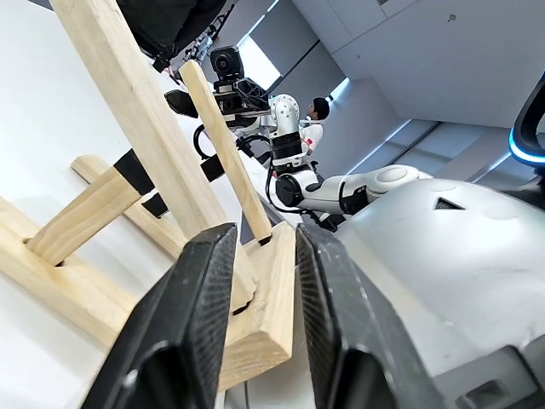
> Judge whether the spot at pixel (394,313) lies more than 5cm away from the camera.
Yes.
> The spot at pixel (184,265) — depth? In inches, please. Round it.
3
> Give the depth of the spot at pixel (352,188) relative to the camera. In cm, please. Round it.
41
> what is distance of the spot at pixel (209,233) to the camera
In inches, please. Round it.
3
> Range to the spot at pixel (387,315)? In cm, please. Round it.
6
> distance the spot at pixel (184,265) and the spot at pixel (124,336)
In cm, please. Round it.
2
